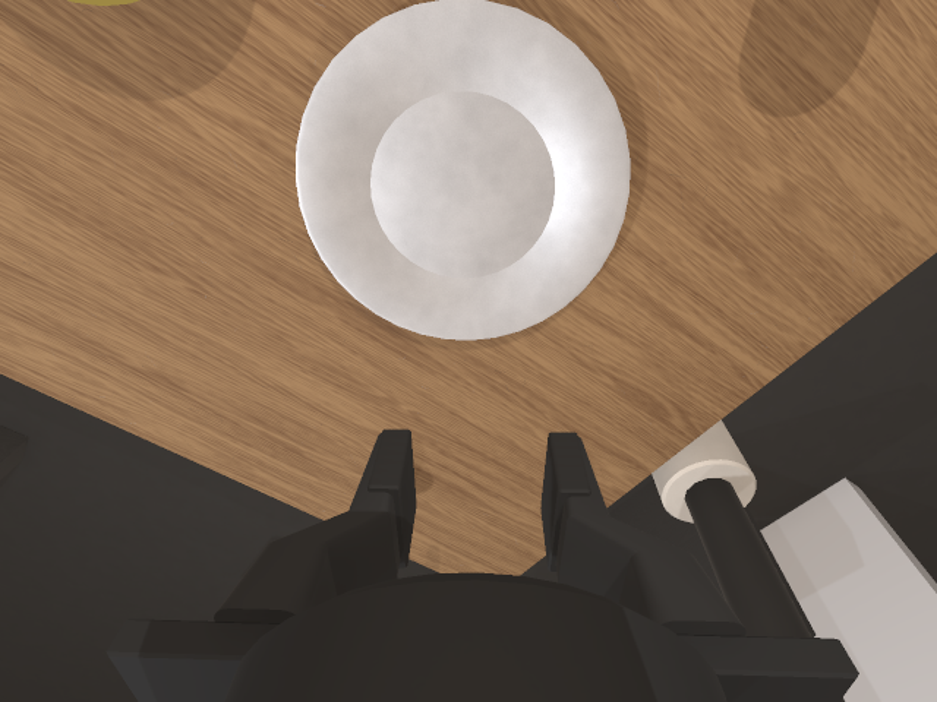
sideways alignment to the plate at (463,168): left 14 millimetres
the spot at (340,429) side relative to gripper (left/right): left
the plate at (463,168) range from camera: 362 millimetres
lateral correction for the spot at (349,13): left 85 millimetres
